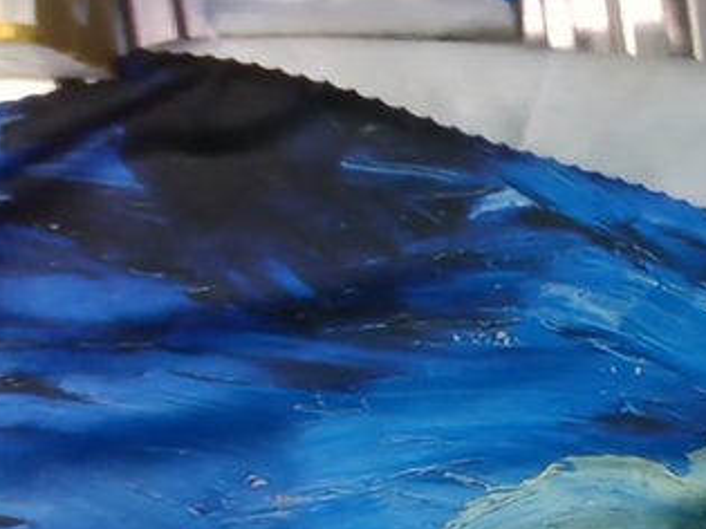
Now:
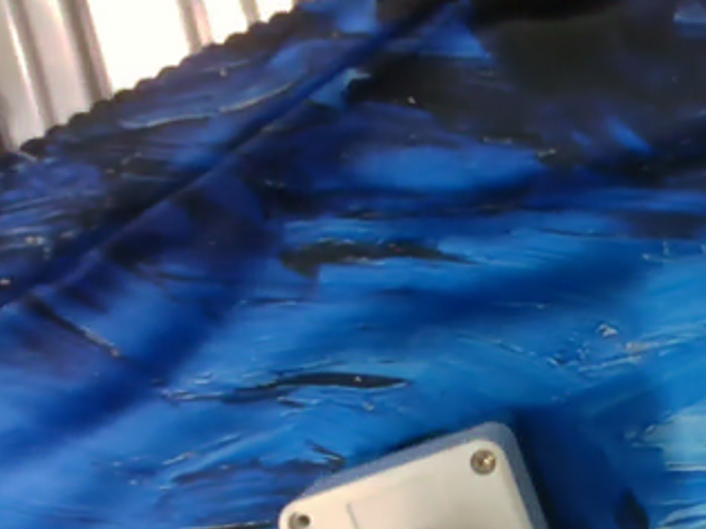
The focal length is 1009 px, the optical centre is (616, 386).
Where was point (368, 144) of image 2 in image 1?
[4, 269]
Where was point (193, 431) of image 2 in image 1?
out of view
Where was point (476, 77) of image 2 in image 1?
[126, 207]
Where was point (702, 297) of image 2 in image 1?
[360, 452]
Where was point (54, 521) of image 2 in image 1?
out of view
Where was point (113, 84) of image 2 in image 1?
out of view
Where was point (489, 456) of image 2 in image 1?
out of view
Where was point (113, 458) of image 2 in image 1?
out of view
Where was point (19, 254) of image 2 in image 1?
out of view
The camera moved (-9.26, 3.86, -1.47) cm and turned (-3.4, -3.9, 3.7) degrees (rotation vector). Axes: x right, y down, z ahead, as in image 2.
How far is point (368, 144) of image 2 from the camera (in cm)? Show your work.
In image 1: (4, 269)
Lens distortion: small
With the camera's turn undone = (4, 269) rotated by (3.4, 3.9, -3.7) degrees = (82, 250)
Parallax in x = 82 − 368 = -286 px
Pixels from centre = 82 − 616 = -534 px
Depth = (focal length × move right − pixels from centre × move ahead) / parallax = (1009 × (-9.26) − (-534) × (-1.47)) / (-286) = (-9343.34 − 784.98) / (-286) = -10128.32 / (-286) = 35.4 cm
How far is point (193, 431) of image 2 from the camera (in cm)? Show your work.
In image 1: out of view, so can't triangulate
Depth ≈ 36.8 cm
